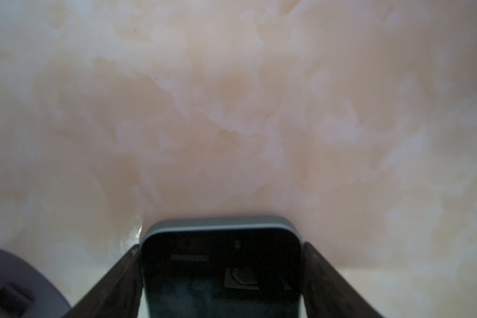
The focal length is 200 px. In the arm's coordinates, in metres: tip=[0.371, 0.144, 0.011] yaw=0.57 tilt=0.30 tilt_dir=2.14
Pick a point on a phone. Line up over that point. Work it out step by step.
Phone: pixel (222, 268)
Going straight down, the gripper lands at: (217, 254)
Gap right in the image ~ 0.002 m
Gap up in the image ~ -0.002 m
Image right, in the arm's axes = (cos(yaw), sin(yaw)) = (cos(0.57), sin(0.57)) = (0.842, 0.540)
Image up, in the arm's axes = (-sin(yaw), cos(yaw)) = (-0.540, 0.842)
Move = gap right * image right + gap up * image up = 0.002 * (0.842, 0.540) + (-0.002) * (-0.540, 0.842) = (0.003, -0.001) m
Target = tip + move = (0.371, 0.144) + (0.003, -0.001) = (0.374, 0.143) m
Length of the move = sqrt(0.003**2 + (-0.001)**2) = 0.003 m
Lined up before moving (within 0.02 m)? 0.003 < 0.02, so yes
